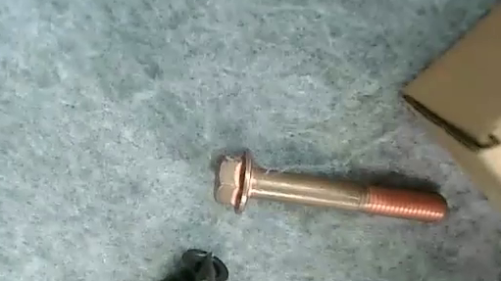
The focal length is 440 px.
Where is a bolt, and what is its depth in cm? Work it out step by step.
Location: (329, 187)
Edge pixels: (215, 180), (428, 190)
Size in the image = √((428 − 215)² + (190 − 180)²) = 213 px
True size ≈ 7.1 cm
Distance from the camera = focal length × true size ÷ size in the image = 440 × 7.1 ÷ 213 = 14.7 cm
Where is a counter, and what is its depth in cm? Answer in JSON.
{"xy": [59, 88], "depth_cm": 13.8}
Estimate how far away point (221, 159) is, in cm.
14.6
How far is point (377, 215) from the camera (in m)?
0.153
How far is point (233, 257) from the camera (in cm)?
16.2
